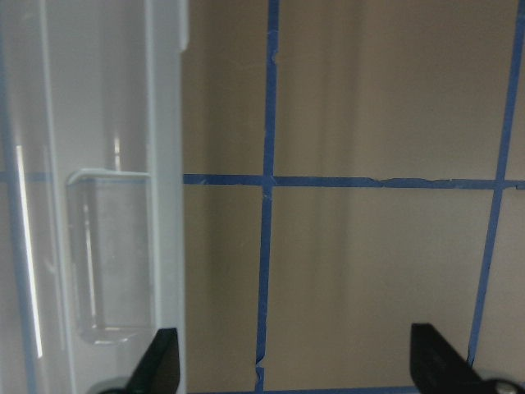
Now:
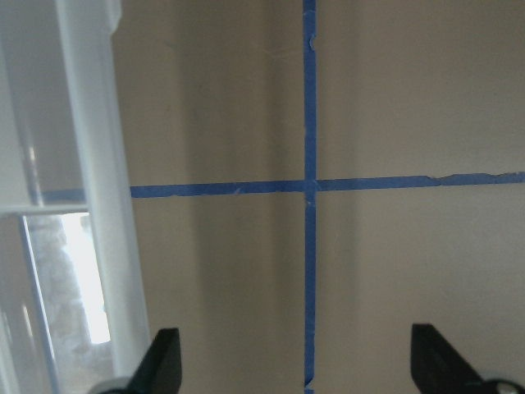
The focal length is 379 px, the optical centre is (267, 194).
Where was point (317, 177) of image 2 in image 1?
[274, 174]
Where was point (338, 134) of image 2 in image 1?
[293, 137]
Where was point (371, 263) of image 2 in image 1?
[319, 253]
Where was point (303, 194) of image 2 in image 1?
[261, 187]
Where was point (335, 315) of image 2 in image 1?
[286, 299]
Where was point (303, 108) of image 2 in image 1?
[263, 113]
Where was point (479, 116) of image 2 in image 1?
[416, 129]
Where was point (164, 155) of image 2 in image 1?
[140, 147]
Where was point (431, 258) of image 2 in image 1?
[373, 251]
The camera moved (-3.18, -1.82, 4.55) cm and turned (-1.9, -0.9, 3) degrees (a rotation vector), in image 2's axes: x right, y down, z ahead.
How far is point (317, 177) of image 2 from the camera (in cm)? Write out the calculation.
In image 1: (274, 174)
Lens distortion: small
Without the rotation = (274, 174) rotated by (1.9, 0.9, -3) degrees = (279, 161)
Disparity in x = 279 - 317 = -38 px
Pixels from centre = 279 - 267 = 12 px
Depth = (focal length * move right - pixels from centre * move ahead) / disparity = (379 * (-3.18) - 12 * 4.55) / (-38) = (-1205.22 - 54.6) / (-38) = -1259.82 / (-38) = 33.2 cm
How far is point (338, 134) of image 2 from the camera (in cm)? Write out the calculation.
In image 1: (293, 137)
Lens distortion: small
Without the rotation = (293, 137) rotated by (1.9, 0.9, -3) degrees = (296, 123)
Disparity in x = 296 - 338 = -42 px
Pixels from centre = 296 - 267 = 29 px
Depth = (focal length * move right - pixels from centre * move ahead) / disparity = (379 * (-3.18) - 29 * 4.55) / (-42) = (-1205.22 - 131.95) / (-42) = -1337.17 / (-42) = 31.8 cm
